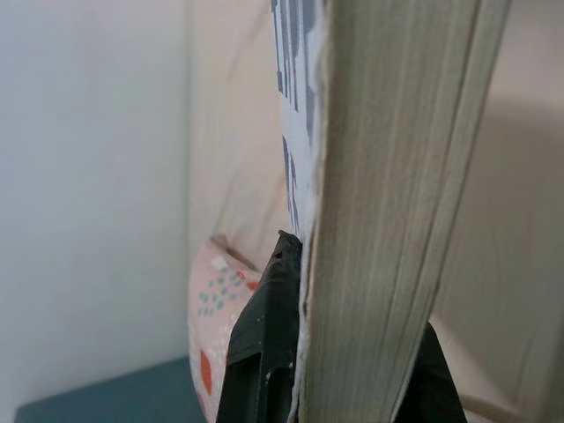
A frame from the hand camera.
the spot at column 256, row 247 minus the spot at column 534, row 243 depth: 15 in.
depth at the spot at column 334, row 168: 2 in.
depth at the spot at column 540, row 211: 10 in.
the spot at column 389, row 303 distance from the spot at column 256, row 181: 23 in.
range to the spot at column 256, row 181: 25 in.
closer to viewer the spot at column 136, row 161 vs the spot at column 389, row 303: The spot at column 389, row 303.
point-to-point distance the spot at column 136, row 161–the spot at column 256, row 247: 17 in.
